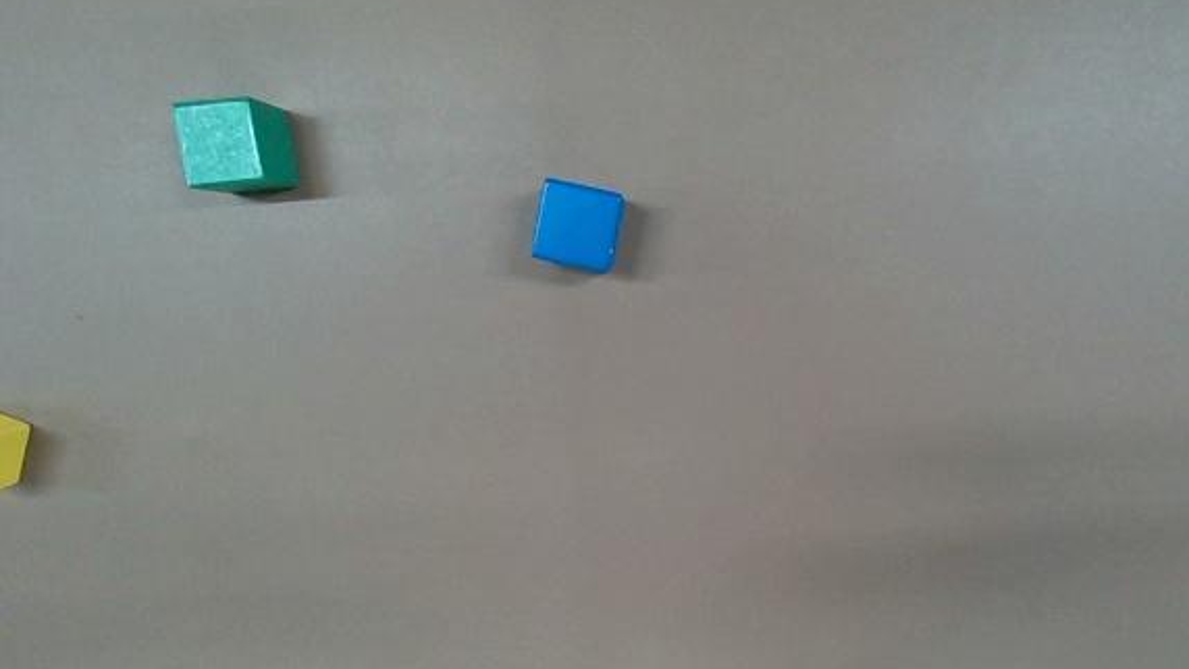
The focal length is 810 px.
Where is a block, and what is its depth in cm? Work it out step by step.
Location: (238, 148)
Opposite edges: (232, 98), (240, 191)
Size in the image = sqrt((240 - 232)^2 + (191 - 98)^2) = 93 px
True size ≈ 5.4 cm
Distance from the camera = focal length * true size / size in the image = 810 * 5.4 / 93 = 47.0 cm
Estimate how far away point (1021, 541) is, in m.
0.599
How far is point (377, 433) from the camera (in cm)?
57.8
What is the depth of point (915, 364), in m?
0.569
